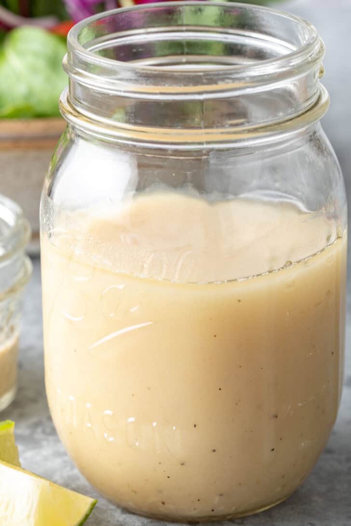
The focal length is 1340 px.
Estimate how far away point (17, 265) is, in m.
0.458
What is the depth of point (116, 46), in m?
0.379
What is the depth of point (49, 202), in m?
0.368
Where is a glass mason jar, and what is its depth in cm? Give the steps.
Position in the image: (195, 259)
Opposite edges: (195, 1), (195, 517)
Apparent size = 517 - 1 = 516 px
Physical size ≈ 13.6 cm
Depth = focal length · physical size / apparent size = 1340 · 13.6 / 516 = 35.3 cm
